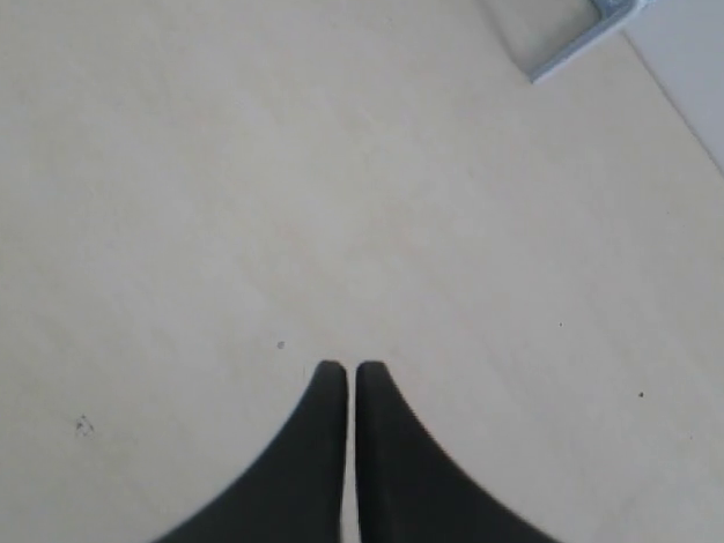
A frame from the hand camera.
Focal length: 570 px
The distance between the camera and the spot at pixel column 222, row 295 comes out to 37cm.
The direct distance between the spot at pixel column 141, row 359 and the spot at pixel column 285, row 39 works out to 23cm.
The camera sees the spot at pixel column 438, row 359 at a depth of 39cm.
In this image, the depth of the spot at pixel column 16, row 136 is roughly 35cm.
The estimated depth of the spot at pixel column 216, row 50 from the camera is 37cm.
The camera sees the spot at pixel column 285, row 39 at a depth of 38cm.
